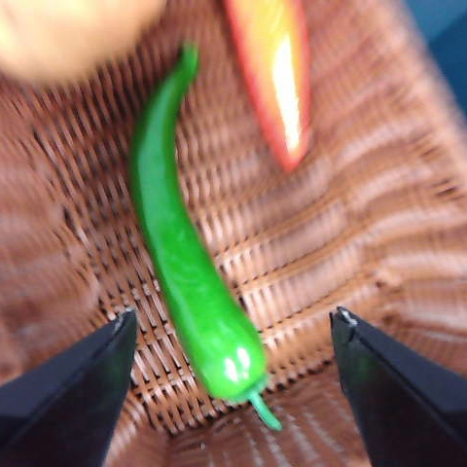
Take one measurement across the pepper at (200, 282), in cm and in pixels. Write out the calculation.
Real size ≈ 14.8 cm
Opposite edges: (157, 89), (226, 399)
Size in pixels = sqrt((226 - 157)^2 + (399 - 89)^2) = 318 px
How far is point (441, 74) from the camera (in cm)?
25.8
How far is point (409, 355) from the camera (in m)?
0.080
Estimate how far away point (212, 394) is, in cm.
18.6
